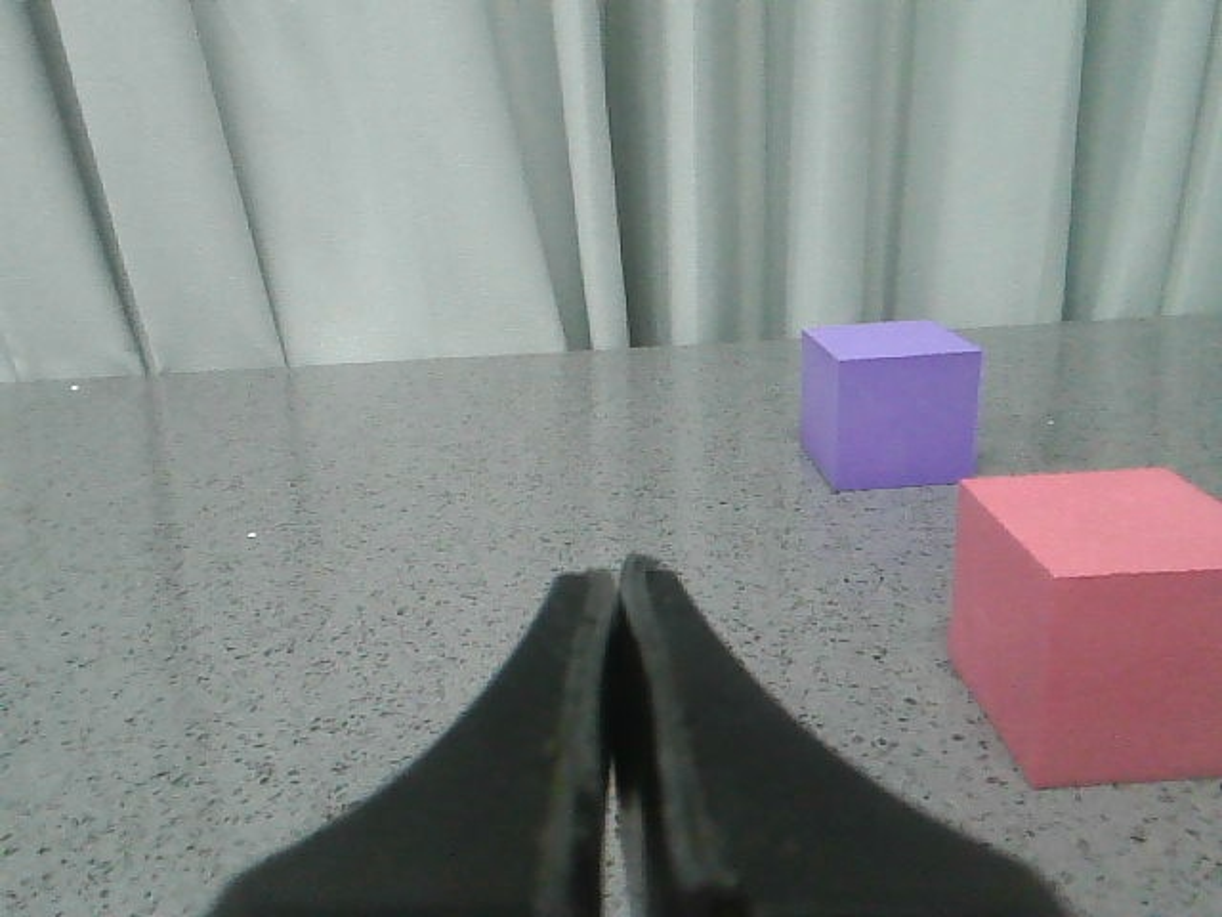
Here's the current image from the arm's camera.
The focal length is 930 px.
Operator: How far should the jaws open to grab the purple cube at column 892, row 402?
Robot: The purple cube at column 892, row 402: about 80mm.
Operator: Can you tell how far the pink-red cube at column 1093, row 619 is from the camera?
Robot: The depth is 218mm.
